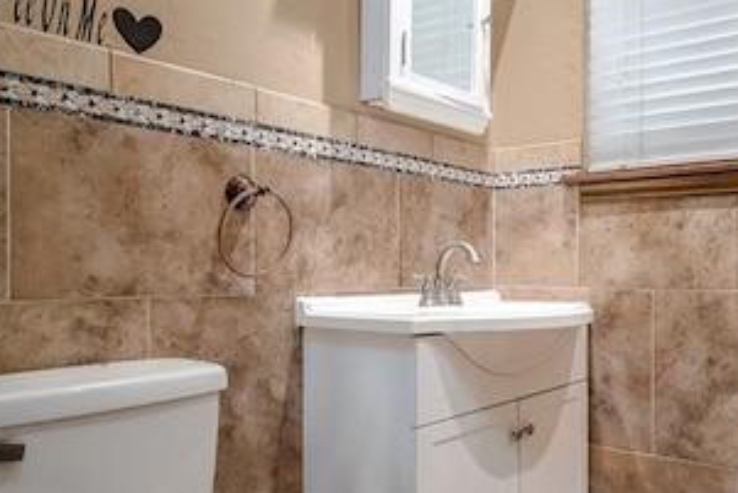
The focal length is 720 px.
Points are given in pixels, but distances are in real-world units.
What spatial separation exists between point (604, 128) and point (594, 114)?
0.19ft

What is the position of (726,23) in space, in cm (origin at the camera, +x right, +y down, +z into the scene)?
(96, -59, 189)

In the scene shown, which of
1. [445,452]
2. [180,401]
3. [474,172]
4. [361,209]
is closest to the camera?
[180,401]

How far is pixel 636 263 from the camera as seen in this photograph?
195cm

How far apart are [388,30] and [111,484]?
1211 millimetres

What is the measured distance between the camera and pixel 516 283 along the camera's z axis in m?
2.21

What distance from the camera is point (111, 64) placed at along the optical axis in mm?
1403

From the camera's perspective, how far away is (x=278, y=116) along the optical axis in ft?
5.47

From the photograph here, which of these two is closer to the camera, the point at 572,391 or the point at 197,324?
the point at 197,324

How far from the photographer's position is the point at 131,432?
3.74ft

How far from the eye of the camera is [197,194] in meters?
1.50

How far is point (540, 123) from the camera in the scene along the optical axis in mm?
2211

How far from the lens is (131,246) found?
140 cm

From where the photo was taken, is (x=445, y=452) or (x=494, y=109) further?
(x=494, y=109)

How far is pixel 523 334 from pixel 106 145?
37.1 inches

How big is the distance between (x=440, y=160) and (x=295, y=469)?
0.96m

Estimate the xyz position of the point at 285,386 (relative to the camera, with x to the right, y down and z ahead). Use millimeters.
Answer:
(-179, 316, 1617)

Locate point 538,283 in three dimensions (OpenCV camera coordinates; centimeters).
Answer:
(52, 11, 216)

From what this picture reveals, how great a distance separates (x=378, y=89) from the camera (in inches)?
71.9

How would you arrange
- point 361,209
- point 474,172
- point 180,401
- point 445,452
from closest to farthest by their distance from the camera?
point 180,401, point 445,452, point 361,209, point 474,172

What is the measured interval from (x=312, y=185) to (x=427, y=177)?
1.43ft

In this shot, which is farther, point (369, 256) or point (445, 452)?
point (369, 256)

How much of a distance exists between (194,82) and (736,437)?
1.54m
